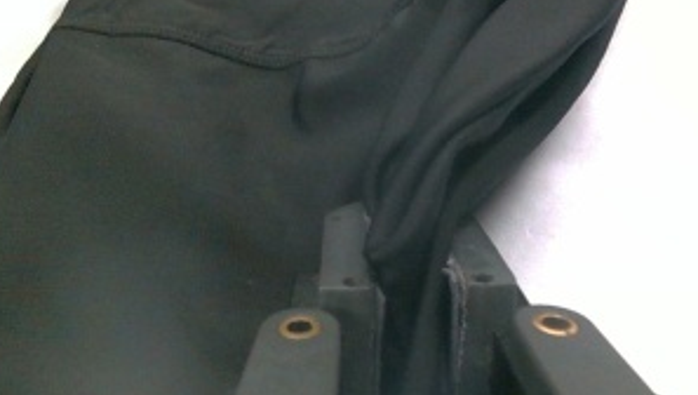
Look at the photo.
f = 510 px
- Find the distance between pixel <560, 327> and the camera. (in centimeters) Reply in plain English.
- Looking through the camera, pixel <560, 327> is about 6.7 cm away.
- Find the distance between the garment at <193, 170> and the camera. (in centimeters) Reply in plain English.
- Looking through the camera, the garment at <193, 170> is about 15.0 cm away.
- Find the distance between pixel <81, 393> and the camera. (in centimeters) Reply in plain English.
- Looking through the camera, pixel <81, 393> is about 11.4 cm away.
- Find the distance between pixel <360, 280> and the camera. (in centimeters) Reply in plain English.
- Looking through the camera, pixel <360, 280> is about 7.8 cm away.
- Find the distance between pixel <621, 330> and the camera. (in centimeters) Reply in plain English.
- Looking through the camera, pixel <621, 330> is about 11.5 cm away.
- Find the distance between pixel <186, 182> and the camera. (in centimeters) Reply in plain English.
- Looking through the camera, pixel <186, 182> is about 14.8 cm away.
